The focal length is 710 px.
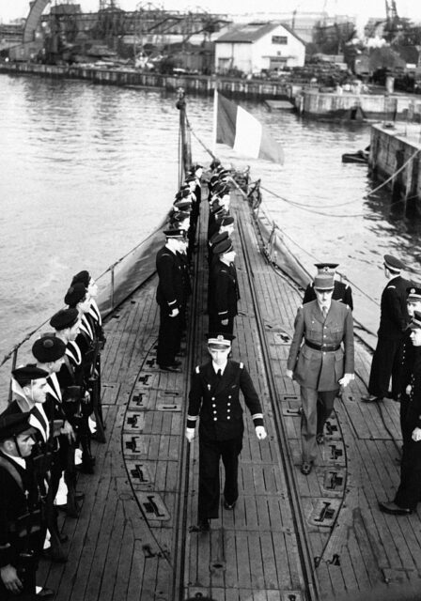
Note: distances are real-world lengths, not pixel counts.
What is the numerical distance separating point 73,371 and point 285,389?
321 cm

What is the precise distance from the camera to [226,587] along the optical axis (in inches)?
195

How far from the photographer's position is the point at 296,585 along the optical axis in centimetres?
499

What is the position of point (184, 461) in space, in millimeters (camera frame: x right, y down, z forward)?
(-237, 1481, 6555)

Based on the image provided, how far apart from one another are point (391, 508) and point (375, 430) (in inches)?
63.0

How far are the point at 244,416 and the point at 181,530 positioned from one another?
221cm

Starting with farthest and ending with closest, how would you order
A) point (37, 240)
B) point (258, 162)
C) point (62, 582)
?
point (258, 162) → point (37, 240) → point (62, 582)

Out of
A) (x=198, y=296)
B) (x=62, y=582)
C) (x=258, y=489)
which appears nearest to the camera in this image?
(x=62, y=582)

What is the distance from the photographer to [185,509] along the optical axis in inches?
229

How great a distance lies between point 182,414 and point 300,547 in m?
2.46

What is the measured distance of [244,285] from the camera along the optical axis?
12469mm

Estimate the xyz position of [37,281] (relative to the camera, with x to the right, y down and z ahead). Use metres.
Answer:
(-5.06, -0.56, 20.81)

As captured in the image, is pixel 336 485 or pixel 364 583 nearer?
pixel 364 583

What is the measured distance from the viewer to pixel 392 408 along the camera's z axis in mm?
8070

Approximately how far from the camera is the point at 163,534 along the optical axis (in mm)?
5457

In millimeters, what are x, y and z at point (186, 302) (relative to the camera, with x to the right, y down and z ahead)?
(-337, 33, 10039)

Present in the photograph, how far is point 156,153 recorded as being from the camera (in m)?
44.2

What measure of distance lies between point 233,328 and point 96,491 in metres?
4.30

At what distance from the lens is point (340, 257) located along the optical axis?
81.5 ft

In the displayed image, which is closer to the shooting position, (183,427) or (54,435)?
(54,435)

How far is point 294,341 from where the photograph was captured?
21.1 ft

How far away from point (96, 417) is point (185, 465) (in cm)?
95

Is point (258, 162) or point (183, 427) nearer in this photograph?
point (183, 427)
